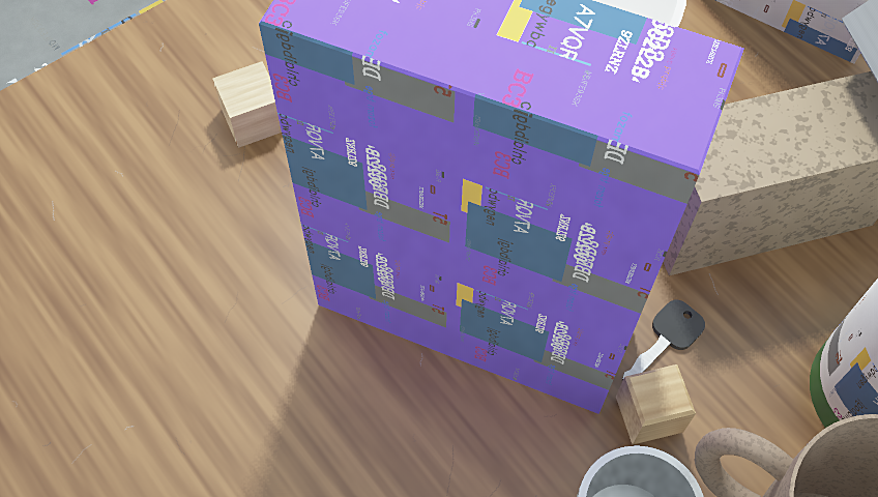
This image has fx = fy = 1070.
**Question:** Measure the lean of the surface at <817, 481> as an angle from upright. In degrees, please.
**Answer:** 5 deg

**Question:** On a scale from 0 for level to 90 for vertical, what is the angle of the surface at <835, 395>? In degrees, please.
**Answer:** 90 deg

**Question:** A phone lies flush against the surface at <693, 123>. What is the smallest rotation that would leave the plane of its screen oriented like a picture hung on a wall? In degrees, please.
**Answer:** 90 deg

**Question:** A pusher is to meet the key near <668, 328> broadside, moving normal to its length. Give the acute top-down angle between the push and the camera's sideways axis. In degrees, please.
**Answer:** 44 deg

